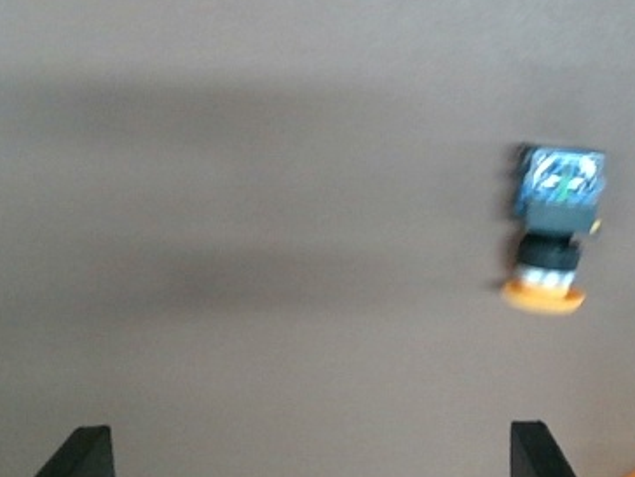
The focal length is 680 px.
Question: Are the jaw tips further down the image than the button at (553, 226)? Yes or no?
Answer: Yes.

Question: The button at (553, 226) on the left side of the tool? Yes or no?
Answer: No.

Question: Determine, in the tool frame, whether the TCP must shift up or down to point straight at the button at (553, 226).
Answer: In the gripper's frame, the vertical direction toward the button at (553, 226) is up.

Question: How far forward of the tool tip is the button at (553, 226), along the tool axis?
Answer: Along the tool axis, the button at (553, 226) sits beyond the tool tip by 15.8 centimetres.

